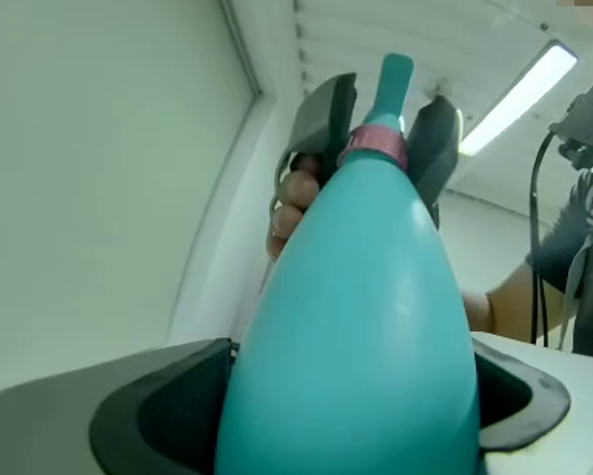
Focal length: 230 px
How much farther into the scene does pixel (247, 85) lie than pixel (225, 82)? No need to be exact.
1 foot.

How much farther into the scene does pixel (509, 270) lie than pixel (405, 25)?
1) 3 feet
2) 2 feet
1

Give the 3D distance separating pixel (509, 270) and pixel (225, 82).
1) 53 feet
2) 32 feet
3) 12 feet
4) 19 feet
3

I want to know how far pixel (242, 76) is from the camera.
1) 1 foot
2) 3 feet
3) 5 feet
3

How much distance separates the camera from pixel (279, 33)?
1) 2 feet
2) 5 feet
2

